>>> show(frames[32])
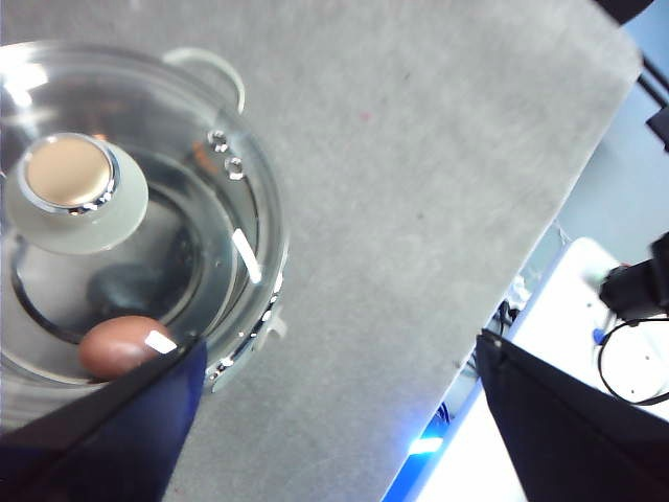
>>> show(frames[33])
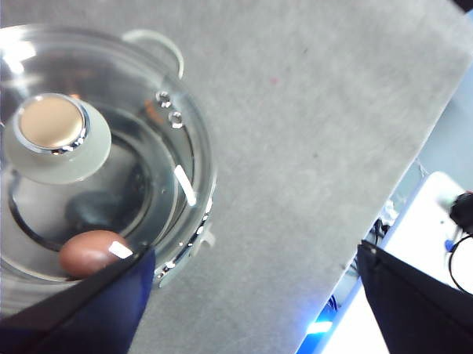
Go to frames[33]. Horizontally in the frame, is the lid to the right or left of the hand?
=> Left
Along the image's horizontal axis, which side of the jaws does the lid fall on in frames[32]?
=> Left
